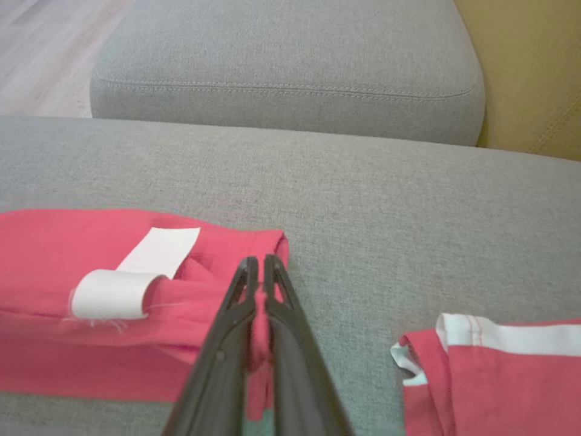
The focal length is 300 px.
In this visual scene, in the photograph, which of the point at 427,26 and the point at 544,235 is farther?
the point at 427,26

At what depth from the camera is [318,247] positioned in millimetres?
198

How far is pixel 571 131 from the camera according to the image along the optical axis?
350mm

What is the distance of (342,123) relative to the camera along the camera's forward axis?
392 mm

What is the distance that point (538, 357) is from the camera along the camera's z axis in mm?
137

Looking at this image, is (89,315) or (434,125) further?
(434,125)

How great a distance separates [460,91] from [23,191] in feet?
1.555

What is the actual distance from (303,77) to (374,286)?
0.289 meters

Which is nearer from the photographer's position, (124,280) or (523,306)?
(124,280)

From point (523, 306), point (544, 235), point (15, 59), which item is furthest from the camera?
point (15, 59)

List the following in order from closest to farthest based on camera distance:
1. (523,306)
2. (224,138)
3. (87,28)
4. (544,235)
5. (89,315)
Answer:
(89,315) < (523,306) < (544,235) < (224,138) < (87,28)

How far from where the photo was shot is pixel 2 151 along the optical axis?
25.0 centimetres

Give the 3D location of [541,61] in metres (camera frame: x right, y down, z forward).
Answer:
(0.276, -0.172, 0.360)

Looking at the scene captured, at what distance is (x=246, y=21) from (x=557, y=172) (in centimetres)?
39.1

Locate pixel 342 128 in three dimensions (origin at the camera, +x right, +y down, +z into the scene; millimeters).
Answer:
(64, -112, 393)

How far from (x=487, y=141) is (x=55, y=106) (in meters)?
1.128

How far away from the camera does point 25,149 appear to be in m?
0.252

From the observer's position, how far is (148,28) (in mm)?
416

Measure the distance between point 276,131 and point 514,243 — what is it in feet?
0.681

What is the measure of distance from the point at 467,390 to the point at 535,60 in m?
0.400

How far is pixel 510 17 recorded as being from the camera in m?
0.412

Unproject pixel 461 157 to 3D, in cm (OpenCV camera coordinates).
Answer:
(14.8, -5.2, 28.1)

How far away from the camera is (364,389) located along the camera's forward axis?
0.148m
